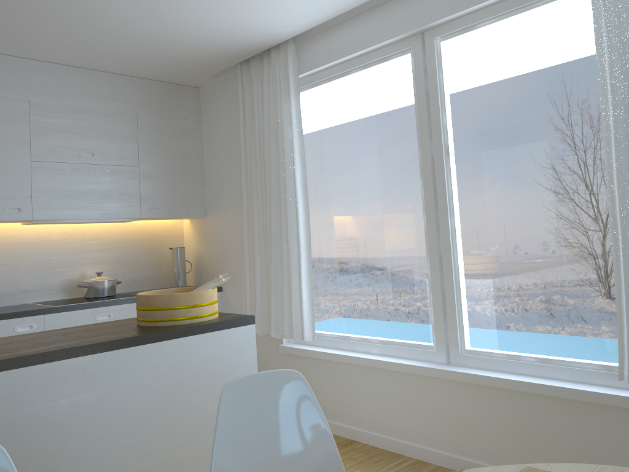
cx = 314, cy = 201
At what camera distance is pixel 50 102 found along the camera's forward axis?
3.94m

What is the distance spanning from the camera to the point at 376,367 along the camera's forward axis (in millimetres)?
3350

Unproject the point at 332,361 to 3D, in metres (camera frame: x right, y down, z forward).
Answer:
(0.12, 1.06, 3.63)

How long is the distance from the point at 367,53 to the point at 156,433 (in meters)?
2.50

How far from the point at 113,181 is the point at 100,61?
2.97 feet

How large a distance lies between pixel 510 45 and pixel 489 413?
1.90 metres

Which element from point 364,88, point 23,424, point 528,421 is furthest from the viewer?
point 364,88

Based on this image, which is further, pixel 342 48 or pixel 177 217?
pixel 177 217

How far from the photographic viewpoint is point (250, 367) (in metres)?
2.51

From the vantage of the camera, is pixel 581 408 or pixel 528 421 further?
pixel 528 421

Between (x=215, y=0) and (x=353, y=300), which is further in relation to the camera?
(x=353, y=300)

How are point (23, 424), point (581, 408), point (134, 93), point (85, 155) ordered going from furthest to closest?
point (134, 93), point (85, 155), point (581, 408), point (23, 424)

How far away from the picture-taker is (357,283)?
359cm

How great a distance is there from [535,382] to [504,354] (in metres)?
0.26

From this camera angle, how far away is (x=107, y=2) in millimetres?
3090

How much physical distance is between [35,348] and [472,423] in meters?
2.15

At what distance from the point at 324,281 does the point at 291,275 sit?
0.24m

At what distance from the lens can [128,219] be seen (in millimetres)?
4289

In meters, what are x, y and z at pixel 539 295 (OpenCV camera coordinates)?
(1.12, 0.47, 2.71)

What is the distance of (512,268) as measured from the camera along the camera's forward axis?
9.24 feet

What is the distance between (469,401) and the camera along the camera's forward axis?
2.89 m

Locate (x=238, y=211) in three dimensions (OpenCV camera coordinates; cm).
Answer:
(-62, 8, 440)

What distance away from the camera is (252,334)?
2.54 meters
